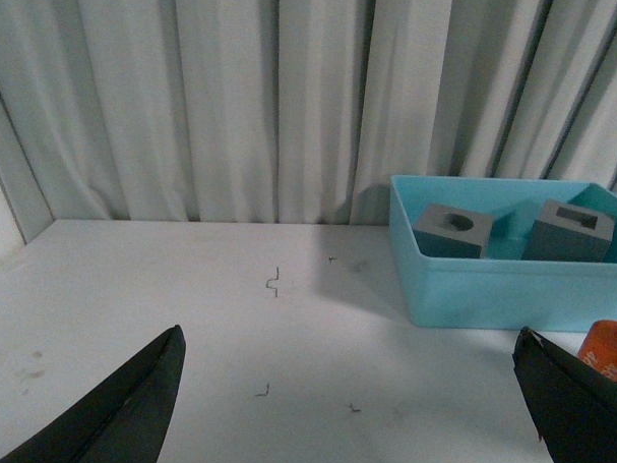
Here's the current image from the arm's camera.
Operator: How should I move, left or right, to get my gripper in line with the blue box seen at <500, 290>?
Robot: right
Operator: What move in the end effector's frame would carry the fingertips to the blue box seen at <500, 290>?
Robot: right by 8.1 inches, down by 7.5 inches, forward by 11.0 inches
